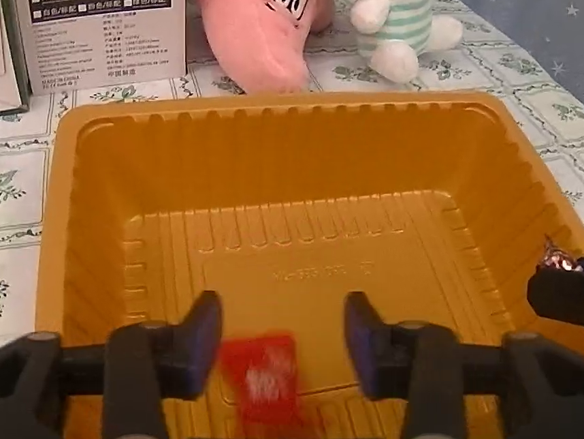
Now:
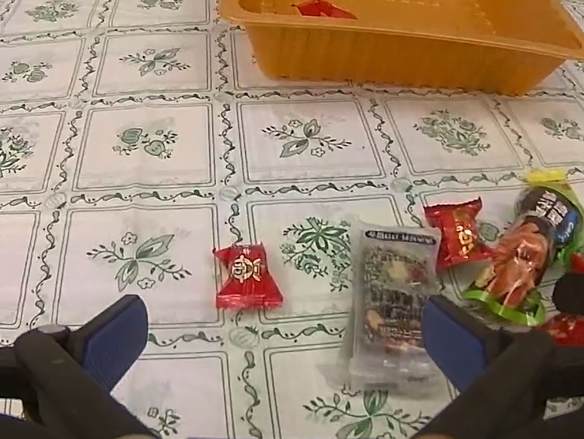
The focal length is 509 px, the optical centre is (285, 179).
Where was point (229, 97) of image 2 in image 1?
out of view
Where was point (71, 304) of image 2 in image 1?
out of view
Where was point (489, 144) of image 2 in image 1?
out of view
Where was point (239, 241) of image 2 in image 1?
out of view
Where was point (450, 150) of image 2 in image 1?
out of view
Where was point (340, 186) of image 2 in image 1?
out of view
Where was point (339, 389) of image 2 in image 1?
out of view
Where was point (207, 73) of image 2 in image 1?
out of view
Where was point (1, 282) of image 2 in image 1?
out of view
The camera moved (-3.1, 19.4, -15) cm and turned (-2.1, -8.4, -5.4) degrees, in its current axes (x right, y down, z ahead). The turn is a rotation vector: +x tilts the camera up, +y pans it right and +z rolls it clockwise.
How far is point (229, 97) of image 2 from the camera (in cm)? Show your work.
Same point in image 1: out of view, so can't triangulate
Depth: about 33.8 cm
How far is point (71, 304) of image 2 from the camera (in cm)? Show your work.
Same point in image 1: out of view, so can't triangulate
Depth: about 22.4 cm
